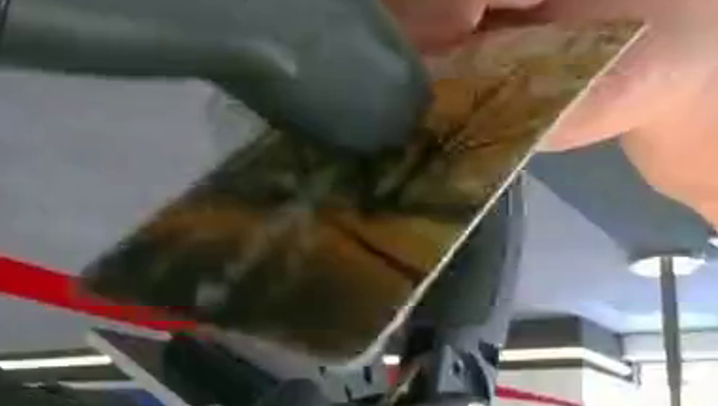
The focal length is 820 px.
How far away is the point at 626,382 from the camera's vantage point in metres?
6.023

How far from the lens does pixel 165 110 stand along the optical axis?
270.8 centimetres

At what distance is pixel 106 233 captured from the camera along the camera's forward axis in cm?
414.5

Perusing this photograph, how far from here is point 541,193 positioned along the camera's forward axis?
3.267 m

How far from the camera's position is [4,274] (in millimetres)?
1131
